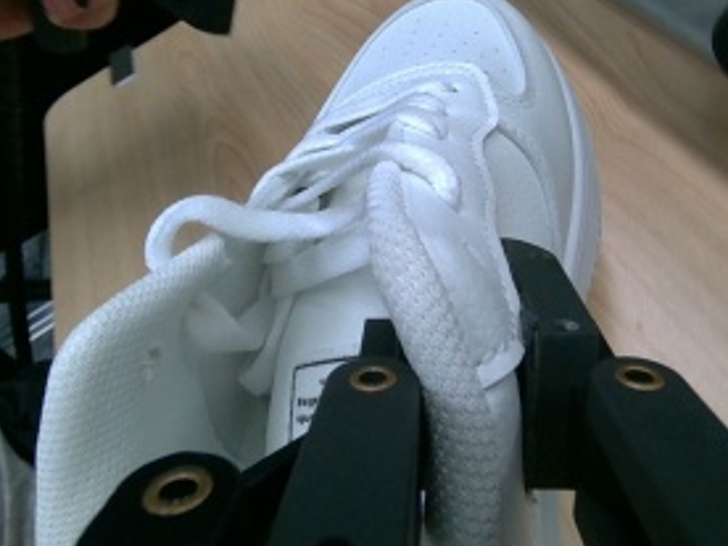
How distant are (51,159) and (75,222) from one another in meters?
0.087

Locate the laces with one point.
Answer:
[304,207]

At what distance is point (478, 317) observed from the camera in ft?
0.269

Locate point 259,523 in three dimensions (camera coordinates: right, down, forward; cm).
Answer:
(-1.1, 2.7, 6.3)

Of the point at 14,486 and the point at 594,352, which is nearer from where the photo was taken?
the point at 594,352

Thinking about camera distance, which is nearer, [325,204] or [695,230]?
[325,204]

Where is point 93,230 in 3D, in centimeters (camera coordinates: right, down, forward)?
(-16.6, -2.7, 37.5)

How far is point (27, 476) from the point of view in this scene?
0.305 m

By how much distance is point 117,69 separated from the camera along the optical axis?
472mm

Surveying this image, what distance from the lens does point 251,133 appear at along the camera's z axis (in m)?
0.362

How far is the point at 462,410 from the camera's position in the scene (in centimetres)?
7.5

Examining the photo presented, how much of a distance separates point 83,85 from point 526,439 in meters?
0.506

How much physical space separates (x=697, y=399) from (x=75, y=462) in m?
0.092

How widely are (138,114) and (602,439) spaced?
0.428 metres

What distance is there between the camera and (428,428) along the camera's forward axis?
7.7 cm

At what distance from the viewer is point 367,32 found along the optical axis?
0.368m

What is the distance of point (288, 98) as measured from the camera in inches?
14.39

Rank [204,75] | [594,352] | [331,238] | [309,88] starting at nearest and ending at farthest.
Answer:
1. [594,352]
2. [331,238]
3. [309,88]
4. [204,75]
